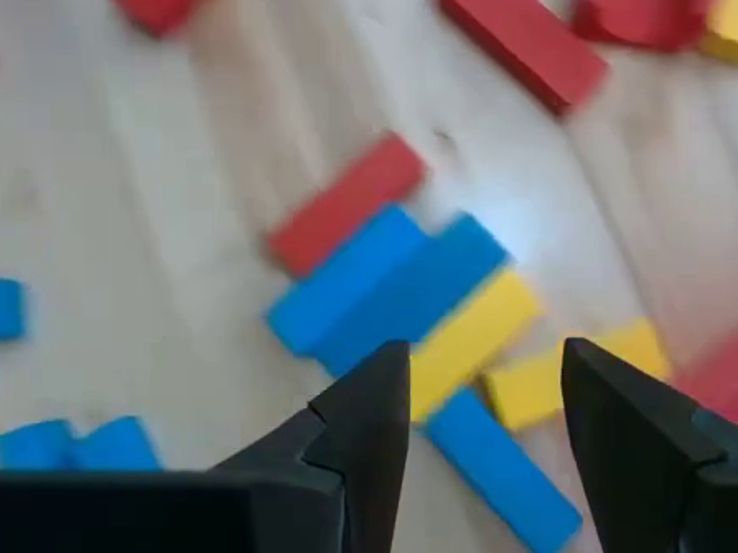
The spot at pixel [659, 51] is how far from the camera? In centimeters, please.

about 25 cm

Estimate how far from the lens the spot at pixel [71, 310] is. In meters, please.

about 0.26 m

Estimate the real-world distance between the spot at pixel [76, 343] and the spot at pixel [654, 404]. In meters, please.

about 0.25 m

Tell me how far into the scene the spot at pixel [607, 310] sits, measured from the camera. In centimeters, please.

about 23 cm

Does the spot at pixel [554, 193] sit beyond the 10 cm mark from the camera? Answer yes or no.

yes

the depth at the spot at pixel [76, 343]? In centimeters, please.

about 26 cm

